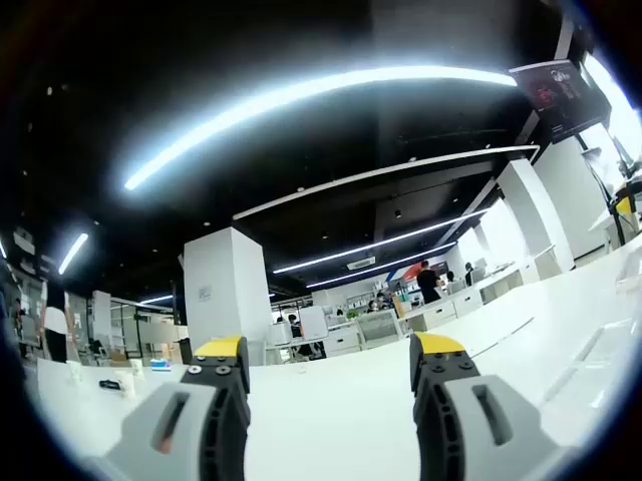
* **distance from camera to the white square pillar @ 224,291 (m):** 2.66
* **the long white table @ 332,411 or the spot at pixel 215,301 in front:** long white table @ 332,411
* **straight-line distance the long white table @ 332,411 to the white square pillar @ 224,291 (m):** 2.76
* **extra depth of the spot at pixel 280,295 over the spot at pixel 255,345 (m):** 3.44
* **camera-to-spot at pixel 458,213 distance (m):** 4.82
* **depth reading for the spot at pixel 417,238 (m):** 4.87
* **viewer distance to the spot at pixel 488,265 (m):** 4.45
